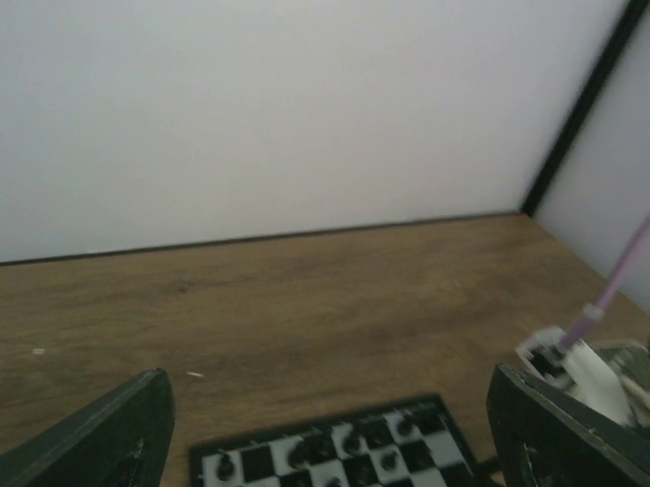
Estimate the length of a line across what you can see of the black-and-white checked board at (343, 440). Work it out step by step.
True size ≈ 26.0 cm
Endpoints: (216, 440), (463, 440)
Size in pixels = 463 − 216 = 247 px
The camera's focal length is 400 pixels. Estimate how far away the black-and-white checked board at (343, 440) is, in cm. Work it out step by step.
Depth = focal length × true size / size in pixels = 400 × 26.0 / 247 = 42.1 cm
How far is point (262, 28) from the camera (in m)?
0.510
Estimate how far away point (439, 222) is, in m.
0.808
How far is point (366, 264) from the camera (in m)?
0.669
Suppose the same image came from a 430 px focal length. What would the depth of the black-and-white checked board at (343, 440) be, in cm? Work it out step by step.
Depth = focal length × true size / size in pixels = 430 × 26.0 / 247 = 45.3 cm
